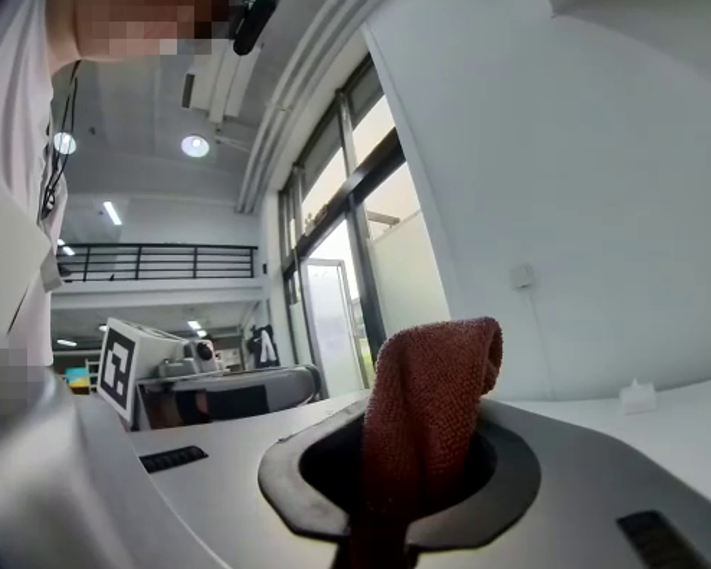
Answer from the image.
From the camera's point of view, is the cloth seen at 428,398 more than 0.15 m away? True or false? False.
How far is point 206,324 from me, looking through this camera? Point 206,324 sits about 5.3 m away.
Is point 559,127 nearer the camera than point 275,134 is? True or false? True.
Estimate the camera's range to point 377,108. About 2.2 m from the camera.
